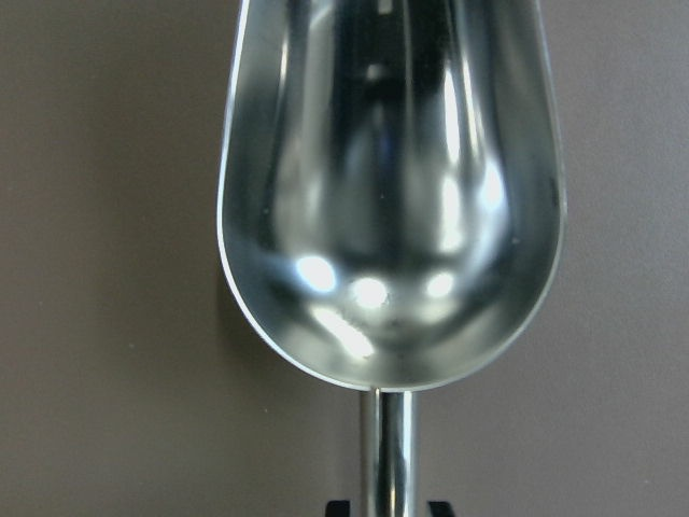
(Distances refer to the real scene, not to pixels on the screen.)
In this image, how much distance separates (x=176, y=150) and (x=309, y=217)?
0.215 ft

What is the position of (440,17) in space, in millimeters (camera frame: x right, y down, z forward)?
(29, -74, 154)

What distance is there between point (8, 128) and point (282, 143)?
109 millimetres

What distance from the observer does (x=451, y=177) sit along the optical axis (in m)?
0.156

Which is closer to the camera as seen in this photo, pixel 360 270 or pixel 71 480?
pixel 360 270

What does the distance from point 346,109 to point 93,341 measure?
129 millimetres

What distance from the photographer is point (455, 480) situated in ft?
0.638

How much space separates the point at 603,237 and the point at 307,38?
129 millimetres

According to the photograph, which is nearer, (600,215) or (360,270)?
(360,270)

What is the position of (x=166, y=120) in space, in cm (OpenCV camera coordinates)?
(-6.6, -5.1, 18.4)

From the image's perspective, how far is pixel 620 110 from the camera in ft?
0.604

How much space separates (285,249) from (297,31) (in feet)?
0.225

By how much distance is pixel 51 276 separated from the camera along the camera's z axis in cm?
18.8

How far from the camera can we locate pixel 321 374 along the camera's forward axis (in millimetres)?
154

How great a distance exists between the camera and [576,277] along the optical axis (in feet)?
0.619

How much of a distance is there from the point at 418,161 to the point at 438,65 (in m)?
0.031

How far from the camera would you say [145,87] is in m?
0.183

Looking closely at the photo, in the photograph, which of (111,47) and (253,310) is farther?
(111,47)

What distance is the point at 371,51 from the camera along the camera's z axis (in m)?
0.155

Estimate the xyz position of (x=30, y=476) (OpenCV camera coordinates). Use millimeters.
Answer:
(-124, 86, 194)

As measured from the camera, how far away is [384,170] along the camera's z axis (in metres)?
0.154
